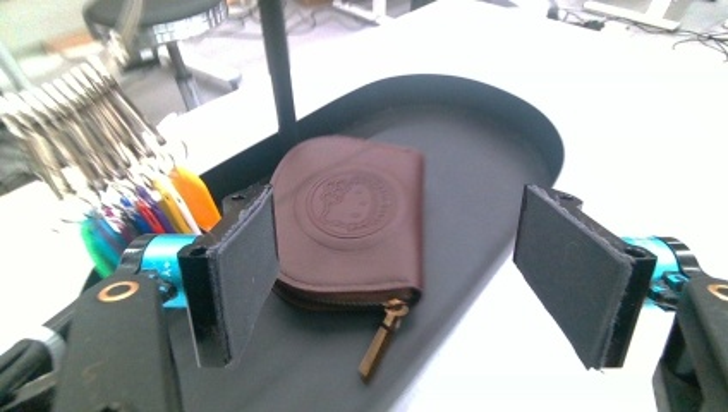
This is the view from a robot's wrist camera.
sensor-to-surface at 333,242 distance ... 180 mm
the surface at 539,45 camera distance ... 398 mm
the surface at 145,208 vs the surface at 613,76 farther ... The surface at 613,76
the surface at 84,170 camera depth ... 138 mm
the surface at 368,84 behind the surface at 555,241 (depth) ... 190 mm
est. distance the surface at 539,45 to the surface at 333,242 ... 354 mm
